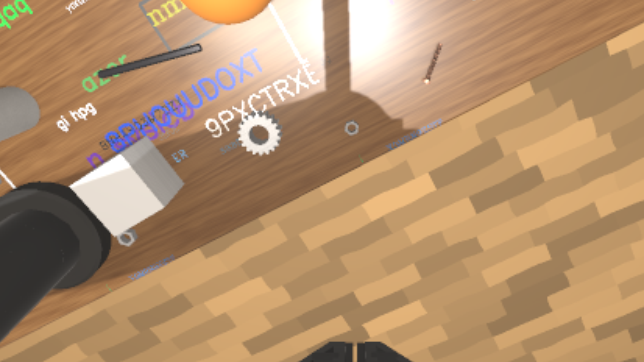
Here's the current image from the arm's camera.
* **the bolt at (432, 66) depth along approach from fingertips (cm):** 23.8
* **move to the driver bit at (150, 61) in tool frame (cm; positive means right and down and forward):** -14.4, -6.2, 23.5
* **required gripper move to reach the gear at (256, 142) (cm; use signs: + is right and down and forward):** -7.3, -0.3, 23.1
